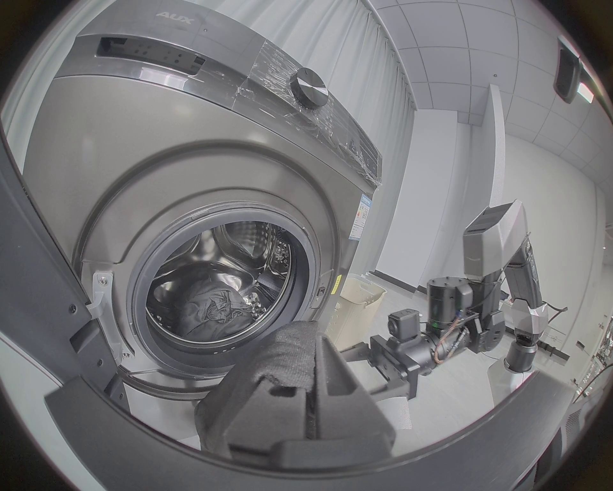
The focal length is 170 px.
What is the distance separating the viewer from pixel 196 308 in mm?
395

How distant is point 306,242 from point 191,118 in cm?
25.0

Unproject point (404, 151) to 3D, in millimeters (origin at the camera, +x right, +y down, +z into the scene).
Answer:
(1394, -1320, 1952)

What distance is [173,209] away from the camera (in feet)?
0.48

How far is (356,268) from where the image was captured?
193.9 cm

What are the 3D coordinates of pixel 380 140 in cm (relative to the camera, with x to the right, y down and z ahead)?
(73.3, -103.5, 139.3)

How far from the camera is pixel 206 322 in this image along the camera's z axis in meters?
0.39

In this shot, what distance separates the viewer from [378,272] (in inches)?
94.32

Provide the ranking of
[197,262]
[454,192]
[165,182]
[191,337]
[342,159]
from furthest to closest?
[454,192] → [197,262] → [191,337] → [342,159] → [165,182]

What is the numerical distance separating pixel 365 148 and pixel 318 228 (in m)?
0.22

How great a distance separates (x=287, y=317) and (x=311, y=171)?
1.068 ft

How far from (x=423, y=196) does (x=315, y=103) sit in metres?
2.53

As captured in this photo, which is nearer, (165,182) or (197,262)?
(165,182)

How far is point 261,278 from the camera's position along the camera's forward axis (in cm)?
60.2

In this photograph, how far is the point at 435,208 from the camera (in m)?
1.93

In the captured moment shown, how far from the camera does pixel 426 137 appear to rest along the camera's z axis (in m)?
1.93

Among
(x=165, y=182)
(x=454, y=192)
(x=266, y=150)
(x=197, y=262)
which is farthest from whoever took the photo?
(x=454, y=192)

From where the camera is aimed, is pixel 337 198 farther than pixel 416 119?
No

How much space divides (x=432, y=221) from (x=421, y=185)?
553 mm

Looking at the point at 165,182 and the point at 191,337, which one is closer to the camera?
the point at 165,182

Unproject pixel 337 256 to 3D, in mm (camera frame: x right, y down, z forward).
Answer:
(76, 27, 400)

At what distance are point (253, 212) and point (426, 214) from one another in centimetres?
254.8

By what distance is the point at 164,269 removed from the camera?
382mm
